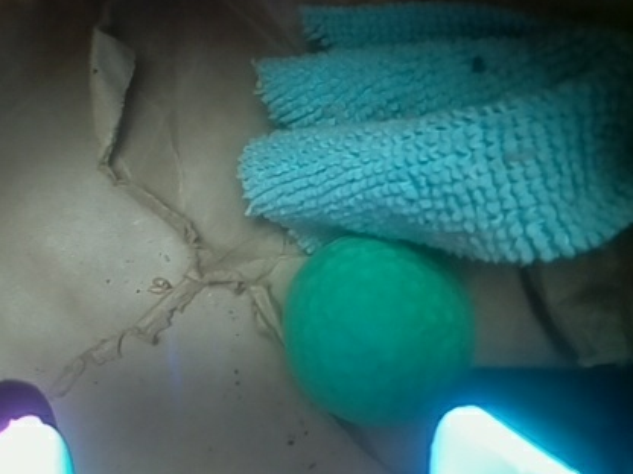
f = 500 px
distance to pixel column 168, row 116 minus distance to pixel column 586, row 17 (m): 0.034
camera depth of pixel column 82, row 324 (m): 0.122
pixel column 40, row 81 depth value (m): 0.122
closest to lens, pixel column 434, row 345 or pixel column 227, row 433: pixel column 434, row 345
pixel column 50, row 145 depth value (m): 0.124
